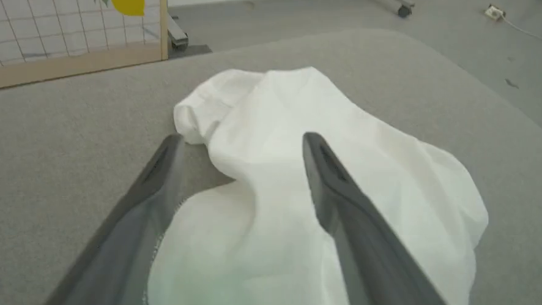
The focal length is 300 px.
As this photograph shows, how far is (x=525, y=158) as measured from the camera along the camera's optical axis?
38.8cm

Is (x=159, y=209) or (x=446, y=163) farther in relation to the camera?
(x=446, y=163)

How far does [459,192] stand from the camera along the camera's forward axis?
257 millimetres

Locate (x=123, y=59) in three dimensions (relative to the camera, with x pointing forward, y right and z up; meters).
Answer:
(0.781, -0.419, 0.263)

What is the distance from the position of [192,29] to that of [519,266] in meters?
1.03

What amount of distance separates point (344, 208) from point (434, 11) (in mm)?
1903

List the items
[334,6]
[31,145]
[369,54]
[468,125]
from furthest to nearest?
[334,6] > [369,54] > [468,125] > [31,145]

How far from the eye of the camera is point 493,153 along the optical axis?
376 millimetres

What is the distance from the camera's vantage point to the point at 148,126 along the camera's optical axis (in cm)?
25.7

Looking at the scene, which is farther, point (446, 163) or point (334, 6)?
point (334, 6)

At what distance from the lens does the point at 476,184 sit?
32.6 centimetres

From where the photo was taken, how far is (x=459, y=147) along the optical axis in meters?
0.36

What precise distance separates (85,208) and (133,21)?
0.68 m

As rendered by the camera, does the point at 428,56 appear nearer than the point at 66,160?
No

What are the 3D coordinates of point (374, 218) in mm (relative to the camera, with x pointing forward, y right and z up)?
(78, 25, -16)

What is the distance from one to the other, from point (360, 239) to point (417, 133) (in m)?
0.31

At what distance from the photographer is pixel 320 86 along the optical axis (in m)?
0.30

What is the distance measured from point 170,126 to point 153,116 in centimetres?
2.1

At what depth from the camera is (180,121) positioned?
259 mm

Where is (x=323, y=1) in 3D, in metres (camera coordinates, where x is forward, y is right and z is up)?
(1.371, 0.247, 0.706)

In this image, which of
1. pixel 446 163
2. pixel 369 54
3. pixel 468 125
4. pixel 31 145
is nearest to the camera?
pixel 31 145

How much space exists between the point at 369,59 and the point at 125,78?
336mm

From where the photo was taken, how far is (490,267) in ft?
0.86
